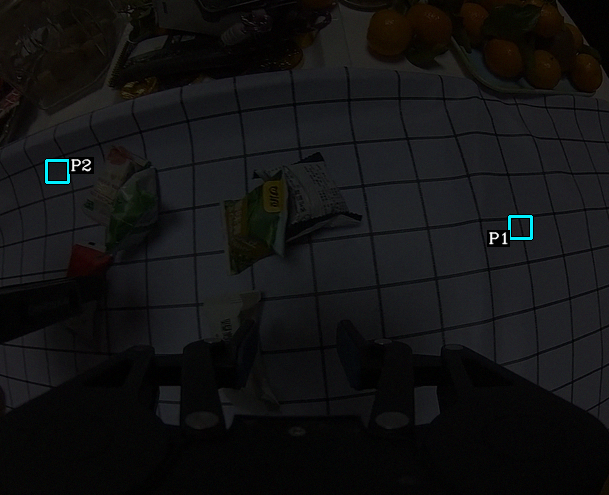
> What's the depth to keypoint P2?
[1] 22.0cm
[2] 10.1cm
1
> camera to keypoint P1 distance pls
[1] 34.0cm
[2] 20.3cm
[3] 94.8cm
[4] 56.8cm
2
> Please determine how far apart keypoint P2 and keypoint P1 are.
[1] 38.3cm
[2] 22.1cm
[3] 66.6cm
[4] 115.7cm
1
